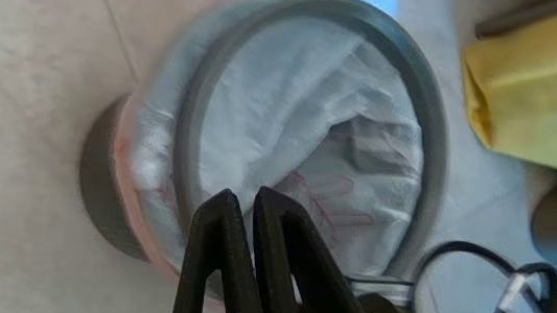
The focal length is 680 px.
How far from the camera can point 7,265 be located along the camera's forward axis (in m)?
0.675

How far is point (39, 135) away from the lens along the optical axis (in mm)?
710

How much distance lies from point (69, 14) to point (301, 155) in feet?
1.069

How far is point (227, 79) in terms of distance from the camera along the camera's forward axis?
52.8cm

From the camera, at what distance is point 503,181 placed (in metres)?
1.032

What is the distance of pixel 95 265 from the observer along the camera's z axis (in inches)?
28.42

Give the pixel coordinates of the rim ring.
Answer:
[317, 14]

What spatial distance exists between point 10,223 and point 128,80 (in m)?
0.207

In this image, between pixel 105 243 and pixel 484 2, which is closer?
pixel 105 243

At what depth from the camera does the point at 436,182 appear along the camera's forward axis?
23.02 inches

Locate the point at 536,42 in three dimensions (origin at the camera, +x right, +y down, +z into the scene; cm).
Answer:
(31.7, -13.8, 91.5)

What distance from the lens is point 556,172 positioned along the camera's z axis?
1.085 m

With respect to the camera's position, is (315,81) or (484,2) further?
(484,2)

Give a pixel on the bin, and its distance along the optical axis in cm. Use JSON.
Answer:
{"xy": [99, 192], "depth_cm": 73.1}

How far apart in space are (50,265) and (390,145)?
37.5cm

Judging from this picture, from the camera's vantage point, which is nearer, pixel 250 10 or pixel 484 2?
pixel 250 10

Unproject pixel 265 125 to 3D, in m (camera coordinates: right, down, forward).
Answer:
(-0.012, -0.025, 0.584)

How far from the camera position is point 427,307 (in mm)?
952

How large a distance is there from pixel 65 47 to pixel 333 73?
325 mm

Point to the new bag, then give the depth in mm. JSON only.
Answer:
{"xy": [296, 120], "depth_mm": 586}
